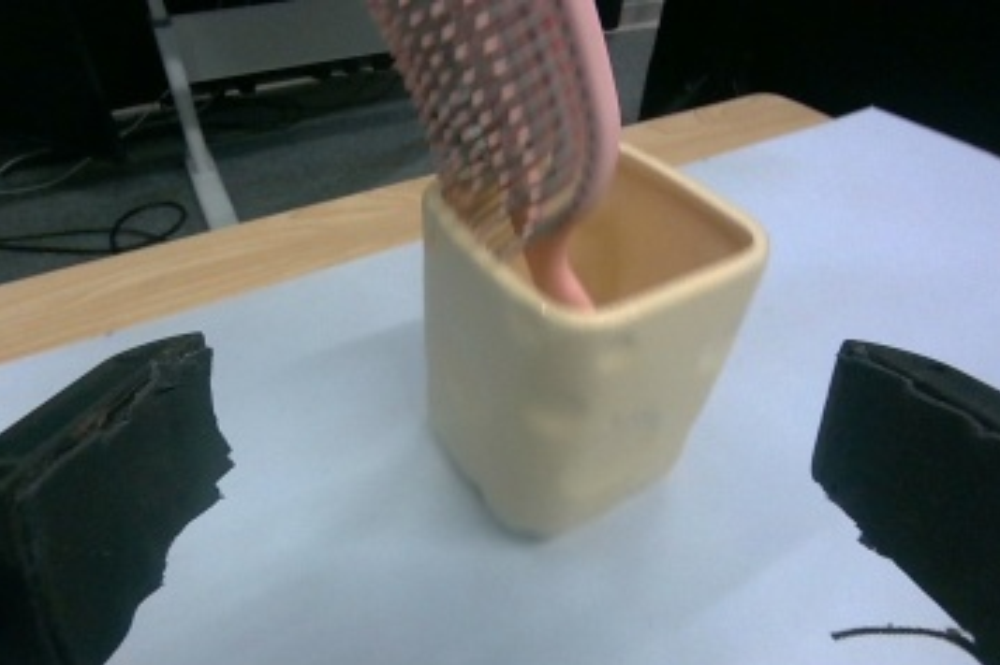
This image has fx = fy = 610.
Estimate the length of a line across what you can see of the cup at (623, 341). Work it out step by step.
True size ≈ 9.9 cm
Endpoints: (425, 345), (734, 339)
Size in pixels = √((734 − 425)² + (345 − 339)²) = 309 px
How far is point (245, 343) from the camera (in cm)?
29.5
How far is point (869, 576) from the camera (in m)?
0.217
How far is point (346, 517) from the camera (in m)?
0.228
